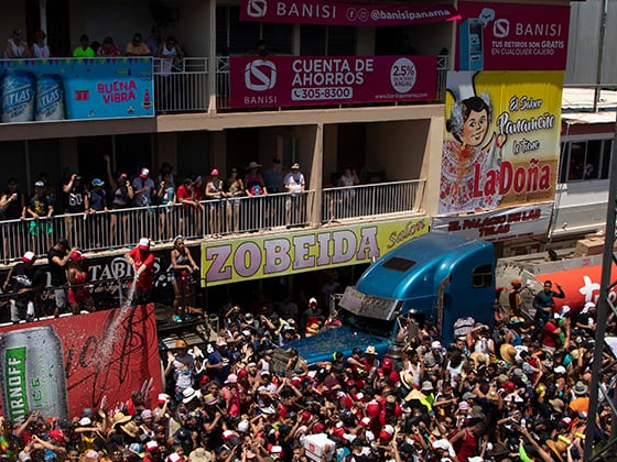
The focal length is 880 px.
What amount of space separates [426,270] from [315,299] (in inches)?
143

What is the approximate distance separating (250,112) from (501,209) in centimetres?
781

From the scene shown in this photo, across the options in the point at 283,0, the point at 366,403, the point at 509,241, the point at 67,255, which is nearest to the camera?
the point at 366,403

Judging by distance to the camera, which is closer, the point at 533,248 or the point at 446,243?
the point at 446,243

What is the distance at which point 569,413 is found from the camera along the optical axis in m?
13.5

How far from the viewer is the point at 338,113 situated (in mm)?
19728

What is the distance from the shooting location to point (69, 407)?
1374cm

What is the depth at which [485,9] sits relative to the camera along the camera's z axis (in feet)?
71.0

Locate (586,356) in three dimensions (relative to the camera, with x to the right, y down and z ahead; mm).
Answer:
(5130, 2342, 16363)

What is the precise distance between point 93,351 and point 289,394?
131 inches

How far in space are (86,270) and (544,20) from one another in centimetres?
1343

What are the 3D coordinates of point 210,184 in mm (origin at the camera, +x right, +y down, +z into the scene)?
(-2034, -967, 18201)

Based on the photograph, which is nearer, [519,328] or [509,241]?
[519,328]

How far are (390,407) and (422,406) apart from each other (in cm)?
82

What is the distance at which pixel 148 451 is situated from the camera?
1123 cm

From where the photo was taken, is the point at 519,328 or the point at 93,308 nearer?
the point at 93,308

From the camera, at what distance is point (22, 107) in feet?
51.2

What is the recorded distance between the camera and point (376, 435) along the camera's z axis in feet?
40.3

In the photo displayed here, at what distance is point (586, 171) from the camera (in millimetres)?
26207

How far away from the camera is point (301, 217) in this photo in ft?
63.3

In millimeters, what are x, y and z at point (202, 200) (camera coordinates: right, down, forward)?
(-2174, -613, 17827)

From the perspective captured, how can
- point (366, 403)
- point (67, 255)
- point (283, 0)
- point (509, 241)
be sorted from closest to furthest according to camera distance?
point (366, 403), point (67, 255), point (283, 0), point (509, 241)

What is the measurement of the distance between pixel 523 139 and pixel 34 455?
51.3ft
